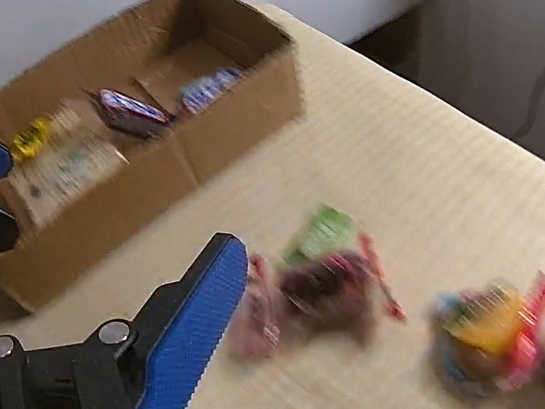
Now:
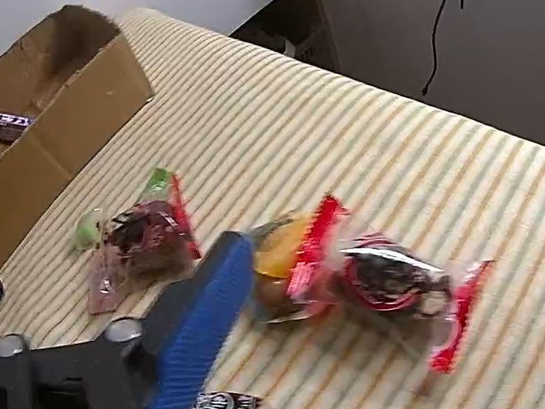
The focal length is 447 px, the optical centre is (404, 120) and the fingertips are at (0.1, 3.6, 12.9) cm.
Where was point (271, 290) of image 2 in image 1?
[480, 361]
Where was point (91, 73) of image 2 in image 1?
[256, 83]
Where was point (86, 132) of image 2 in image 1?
[231, 144]
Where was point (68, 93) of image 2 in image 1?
[228, 99]
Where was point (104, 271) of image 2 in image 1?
[261, 315]
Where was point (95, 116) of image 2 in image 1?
[243, 129]
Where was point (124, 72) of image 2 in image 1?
[285, 87]
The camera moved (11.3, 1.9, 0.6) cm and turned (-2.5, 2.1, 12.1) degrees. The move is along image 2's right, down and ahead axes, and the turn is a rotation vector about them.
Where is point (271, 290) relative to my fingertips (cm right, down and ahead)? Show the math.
Match in image 1: (480, 361)
Lens distortion: too large to triangulate
Depth ≈ 18.7 cm
Right of the camera ≈ -6.1 cm
Down from the camera ≈ 7.8 cm
From the fingertips = (right, down, depth) - fingertips = (-6.1, 7.8, 18.7) - (0.1, 3.6, 12.9) = (-6.2, 4.2, 5.8) cm
Would closing now pinch that exact spot? no
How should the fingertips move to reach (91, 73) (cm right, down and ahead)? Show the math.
Match in image 1: (256, 83)
Lens distortion: too large to triangulate
Depth ≈ 25.4 cm
Right of the camera ≈ -21.8 cm
Down from the camera ≈ -3.3 cm
From the fingertips = (right, down, depth) - fingertips = (-21.8, -3.3, 25.4) - (0.1, 3.6, 12.9) = (-21.9, -6.9, 12.5) cm
Would closing now pinch that exact spot? no
